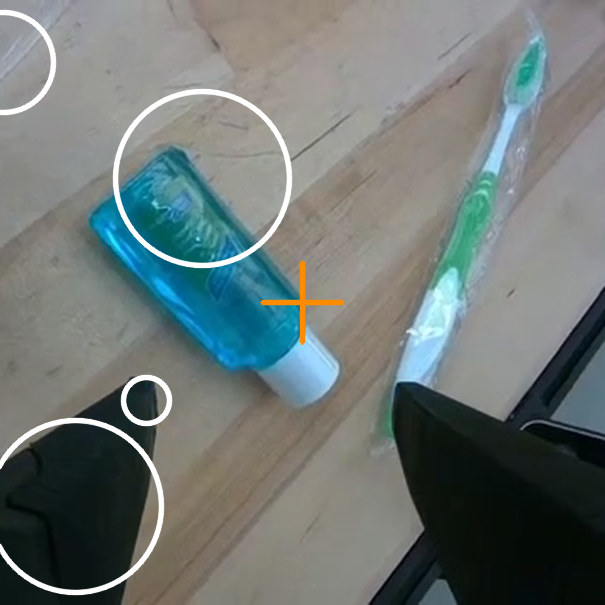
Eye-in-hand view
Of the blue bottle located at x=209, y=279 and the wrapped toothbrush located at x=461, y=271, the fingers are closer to the blue bottle.
